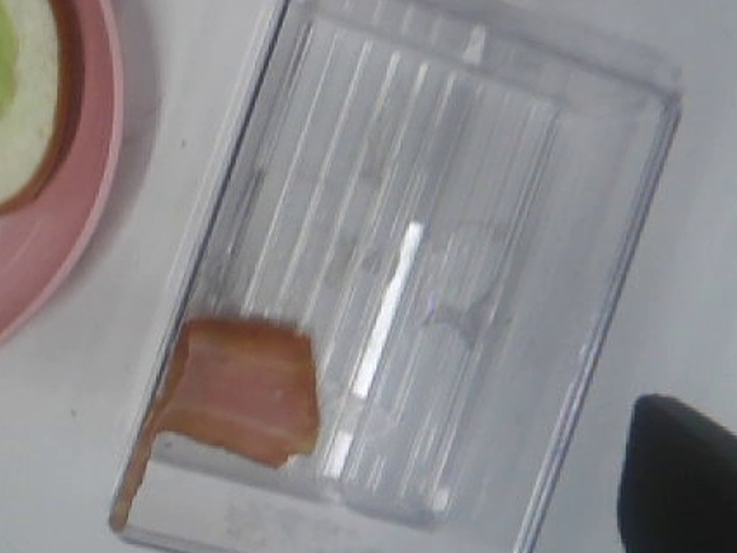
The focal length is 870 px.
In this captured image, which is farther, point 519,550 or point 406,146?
point 519,550

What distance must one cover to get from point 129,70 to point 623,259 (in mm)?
196

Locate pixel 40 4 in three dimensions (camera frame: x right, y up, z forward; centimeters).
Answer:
(-9.9, 8.2, 25.3)

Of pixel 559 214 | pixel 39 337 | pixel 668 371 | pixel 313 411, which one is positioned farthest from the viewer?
pixel 668 371

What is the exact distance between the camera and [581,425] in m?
0.35

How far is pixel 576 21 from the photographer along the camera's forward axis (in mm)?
320

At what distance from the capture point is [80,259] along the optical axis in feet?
0.95

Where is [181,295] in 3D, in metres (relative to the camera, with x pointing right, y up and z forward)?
(-0.065, -0.007, 0.300)

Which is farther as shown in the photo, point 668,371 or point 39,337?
point 668,371

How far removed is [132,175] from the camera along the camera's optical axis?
290 mm

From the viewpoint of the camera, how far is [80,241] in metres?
0.26

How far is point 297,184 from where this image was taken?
305 mm

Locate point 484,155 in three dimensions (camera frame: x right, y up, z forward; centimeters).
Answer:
(4.3, 4.5, 32.2)

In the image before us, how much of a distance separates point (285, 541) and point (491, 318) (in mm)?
112

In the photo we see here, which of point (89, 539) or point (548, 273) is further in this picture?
point (548, 273)

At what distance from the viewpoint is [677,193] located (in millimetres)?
344

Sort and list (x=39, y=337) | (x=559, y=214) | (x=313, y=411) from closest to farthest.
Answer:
(x=39, y=337) → (x=313, y=411) → (x=559, y=214)

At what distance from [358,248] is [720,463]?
0.713ft

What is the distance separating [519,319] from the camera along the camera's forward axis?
1.097 feet

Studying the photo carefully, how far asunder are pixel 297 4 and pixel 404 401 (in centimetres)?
14.9

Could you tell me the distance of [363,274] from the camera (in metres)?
0.32

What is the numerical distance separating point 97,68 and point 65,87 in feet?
0.04

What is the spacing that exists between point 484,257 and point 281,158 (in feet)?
0.28
